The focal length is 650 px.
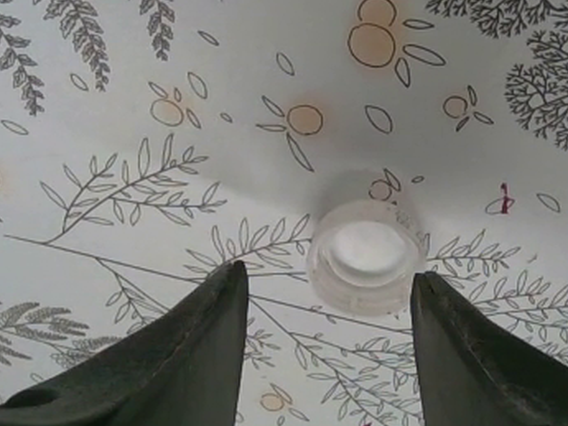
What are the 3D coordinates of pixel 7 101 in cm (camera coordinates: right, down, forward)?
(-6.9, -2.8, 16.6)

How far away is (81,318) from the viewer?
200 mm

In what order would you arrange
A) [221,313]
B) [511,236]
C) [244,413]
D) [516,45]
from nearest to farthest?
1. [221,313]
2. [516,45]
3. [511,236]
4. [244,413]

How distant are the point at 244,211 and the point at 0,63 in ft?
0.227

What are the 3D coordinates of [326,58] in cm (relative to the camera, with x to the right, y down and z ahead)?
(1.0, -3.6, 14.8)

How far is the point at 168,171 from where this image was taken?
0.557 ft

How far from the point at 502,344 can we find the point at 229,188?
0.091 m

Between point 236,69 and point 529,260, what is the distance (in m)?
0.090

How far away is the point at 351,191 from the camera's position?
0.540ft

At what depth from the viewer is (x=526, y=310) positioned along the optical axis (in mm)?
175

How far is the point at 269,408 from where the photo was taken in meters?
0.209

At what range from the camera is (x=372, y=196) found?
165mm

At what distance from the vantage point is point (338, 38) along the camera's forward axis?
0.476ft

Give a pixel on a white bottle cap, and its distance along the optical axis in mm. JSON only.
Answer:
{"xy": [366, 255], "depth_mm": 168}

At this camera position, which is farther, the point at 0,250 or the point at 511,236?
the point at 0,250

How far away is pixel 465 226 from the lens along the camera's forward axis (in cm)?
16.5

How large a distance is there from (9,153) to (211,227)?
0.056 m

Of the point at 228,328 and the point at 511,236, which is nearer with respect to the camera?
the point at 228,328
